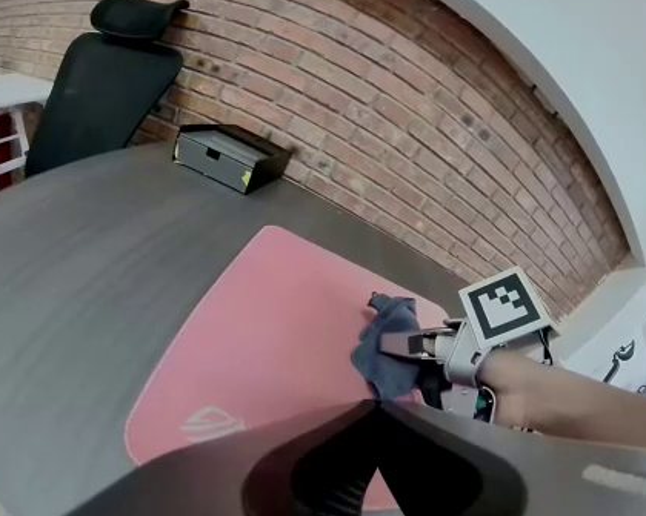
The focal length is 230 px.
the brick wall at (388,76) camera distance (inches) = 22
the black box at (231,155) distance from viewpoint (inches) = 19
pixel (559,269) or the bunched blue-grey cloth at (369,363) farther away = pixel (559,269)
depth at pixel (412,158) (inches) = 26
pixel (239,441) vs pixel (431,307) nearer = pixel (239,441)
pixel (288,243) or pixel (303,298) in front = pixel (303,298)
